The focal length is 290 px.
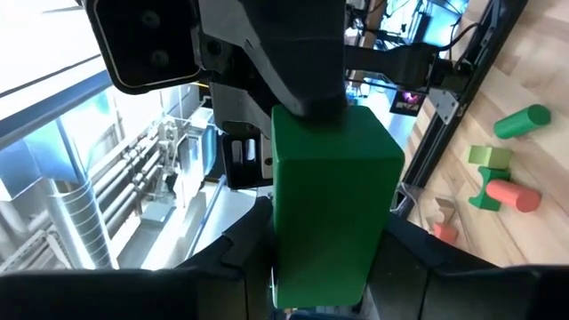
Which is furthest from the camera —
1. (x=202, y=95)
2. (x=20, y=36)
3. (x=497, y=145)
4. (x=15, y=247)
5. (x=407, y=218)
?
(x=202, y=95)

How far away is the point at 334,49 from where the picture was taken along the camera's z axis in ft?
0.299

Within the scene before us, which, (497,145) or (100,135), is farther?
(100,135)

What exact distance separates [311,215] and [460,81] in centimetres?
56.6

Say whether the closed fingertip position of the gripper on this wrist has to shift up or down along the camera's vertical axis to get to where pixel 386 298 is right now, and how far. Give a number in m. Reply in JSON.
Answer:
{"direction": "down", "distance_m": 0.018}

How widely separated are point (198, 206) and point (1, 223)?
103.30 inches

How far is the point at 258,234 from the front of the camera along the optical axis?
0.075 meters

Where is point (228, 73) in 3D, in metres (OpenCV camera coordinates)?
(-0.029, -0.044, 0.142)

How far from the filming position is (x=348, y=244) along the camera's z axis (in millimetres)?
81

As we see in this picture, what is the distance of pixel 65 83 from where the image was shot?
6.930 feet

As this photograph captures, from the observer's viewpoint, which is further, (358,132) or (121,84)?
(121,84)

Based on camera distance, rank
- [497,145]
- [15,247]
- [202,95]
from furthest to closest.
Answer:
[202,95] > [15,247] > [497,145]

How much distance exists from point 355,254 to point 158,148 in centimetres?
420.3

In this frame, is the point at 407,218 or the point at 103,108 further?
the point at 103,108

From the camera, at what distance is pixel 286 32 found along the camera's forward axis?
0.094 metres

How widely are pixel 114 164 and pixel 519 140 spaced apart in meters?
3.656

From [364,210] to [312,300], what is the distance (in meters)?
0.040

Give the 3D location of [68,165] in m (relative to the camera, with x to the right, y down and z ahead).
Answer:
(-1.684, 0.022, 2.187)

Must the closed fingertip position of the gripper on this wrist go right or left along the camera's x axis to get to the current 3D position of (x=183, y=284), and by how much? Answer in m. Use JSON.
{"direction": "left", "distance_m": 0.023}

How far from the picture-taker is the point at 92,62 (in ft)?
7.859

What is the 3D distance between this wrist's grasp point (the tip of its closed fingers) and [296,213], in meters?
0.037

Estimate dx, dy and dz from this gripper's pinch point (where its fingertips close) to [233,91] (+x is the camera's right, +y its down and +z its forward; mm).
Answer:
(-35, -52, 21)

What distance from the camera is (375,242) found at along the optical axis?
0.266ft

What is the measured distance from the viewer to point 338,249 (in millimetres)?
82

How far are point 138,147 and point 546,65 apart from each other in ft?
12.522

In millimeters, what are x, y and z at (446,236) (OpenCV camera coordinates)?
(283, 131, 507)

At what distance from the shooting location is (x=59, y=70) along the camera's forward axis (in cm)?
225.7
